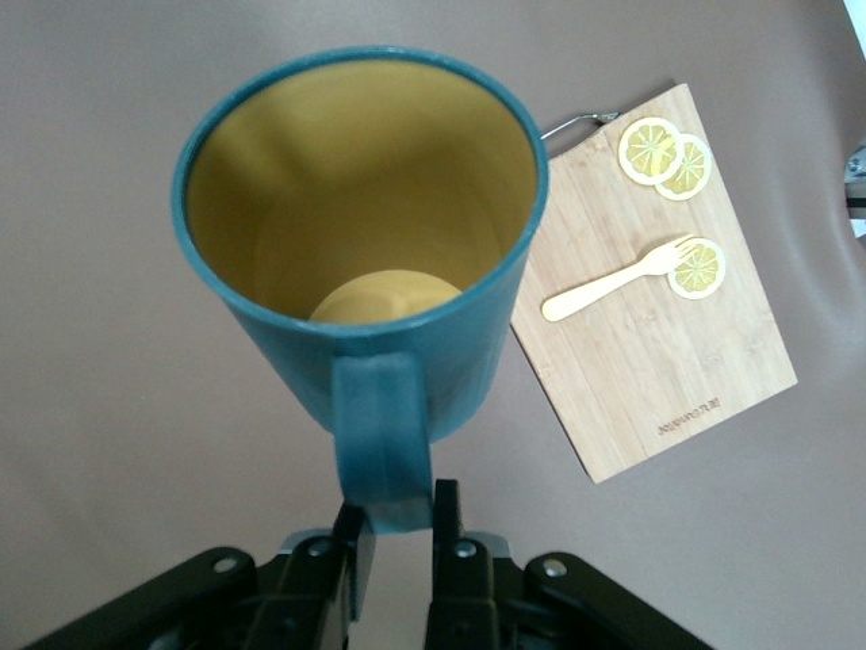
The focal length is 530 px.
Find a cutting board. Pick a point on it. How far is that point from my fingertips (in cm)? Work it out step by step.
Where the fingertips would meet: at (404, 529), depth: about 16.4 cm
Cutting board: at (677, 366), depth: about 53.7 cm
Forward = object depth - fingertip depth = 53.7 - 16.4 = 37.3 cm
Right of the fingertips: about 25.7 cm
Down from the fingertips: about -2.6 cm
Total distance = sqrt(forward^2 + right^2 + down^2) = sqrt(37.3^2 + 25.7^2 + (-2.6)^2) = 45.4 cm
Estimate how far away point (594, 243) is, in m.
0.501
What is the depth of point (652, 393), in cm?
54.2
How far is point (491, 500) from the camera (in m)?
0.580
